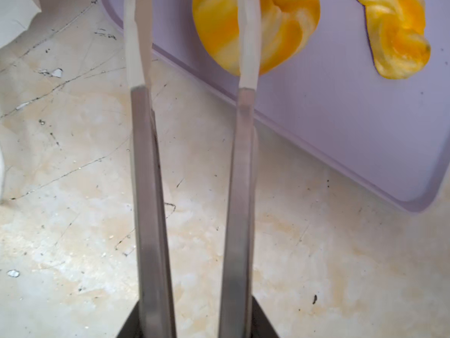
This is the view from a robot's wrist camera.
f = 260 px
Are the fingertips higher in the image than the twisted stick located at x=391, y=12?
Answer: no
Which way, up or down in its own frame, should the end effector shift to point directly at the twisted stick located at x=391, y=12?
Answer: up
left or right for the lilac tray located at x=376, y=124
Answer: right
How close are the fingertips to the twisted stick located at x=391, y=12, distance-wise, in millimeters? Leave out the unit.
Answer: 288
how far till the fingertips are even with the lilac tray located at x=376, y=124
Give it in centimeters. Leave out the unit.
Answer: 18.7
